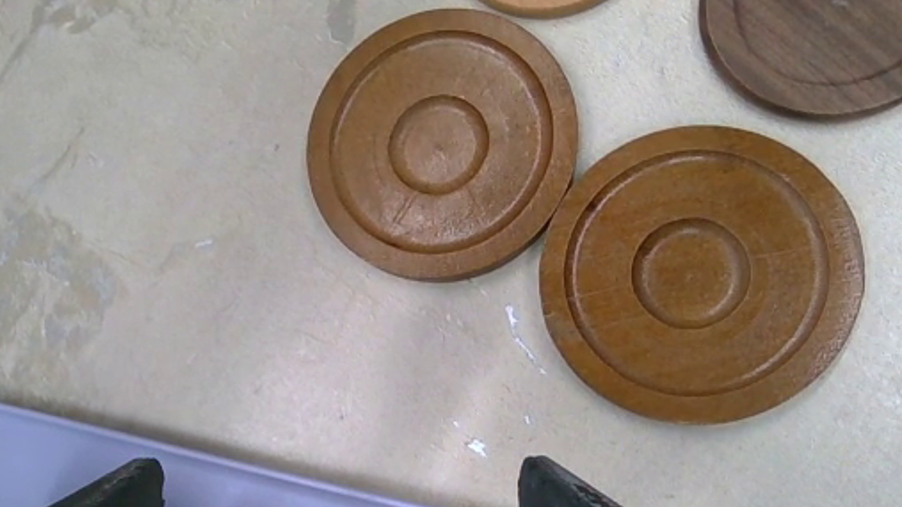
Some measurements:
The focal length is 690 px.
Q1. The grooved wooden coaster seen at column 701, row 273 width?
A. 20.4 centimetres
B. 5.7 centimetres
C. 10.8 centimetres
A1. C

